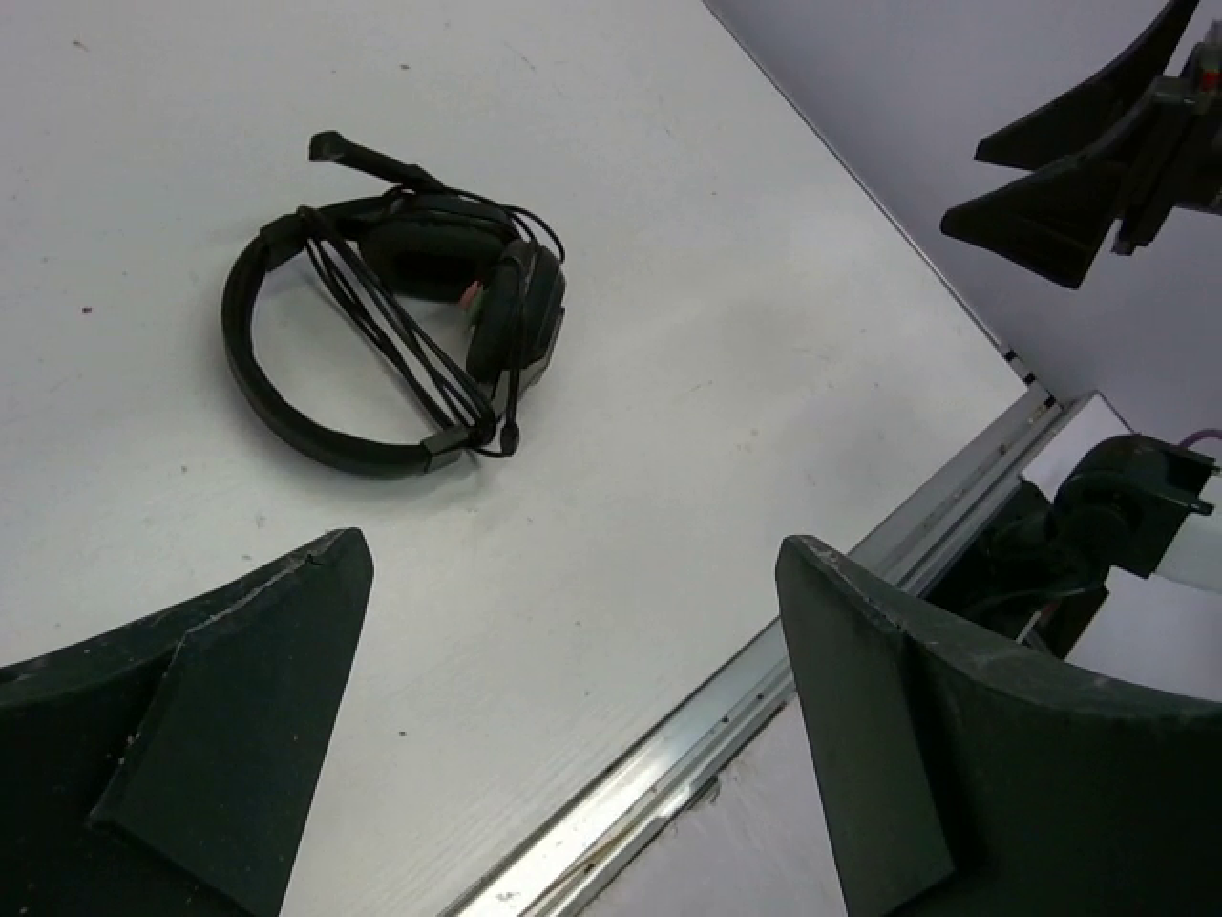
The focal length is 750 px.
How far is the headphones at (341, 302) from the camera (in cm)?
40.0
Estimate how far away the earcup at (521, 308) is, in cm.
43.3
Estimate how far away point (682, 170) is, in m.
0.639
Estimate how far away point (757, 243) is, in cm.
63.6
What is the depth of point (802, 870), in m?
0.407
